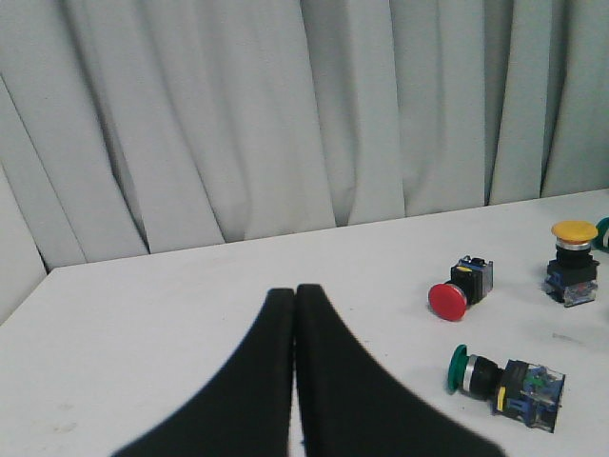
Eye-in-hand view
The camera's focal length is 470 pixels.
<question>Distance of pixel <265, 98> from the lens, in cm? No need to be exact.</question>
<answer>60 cm</answer>
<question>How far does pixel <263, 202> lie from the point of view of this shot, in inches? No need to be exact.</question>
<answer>26 in</answer>
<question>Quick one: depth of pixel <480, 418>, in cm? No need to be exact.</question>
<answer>36 cm</answer>
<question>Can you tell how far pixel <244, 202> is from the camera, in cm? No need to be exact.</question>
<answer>66 cm</answer>
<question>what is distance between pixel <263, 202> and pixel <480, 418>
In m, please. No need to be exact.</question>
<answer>0.40 m</answer>
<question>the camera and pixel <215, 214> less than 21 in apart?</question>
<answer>Nope</answer>
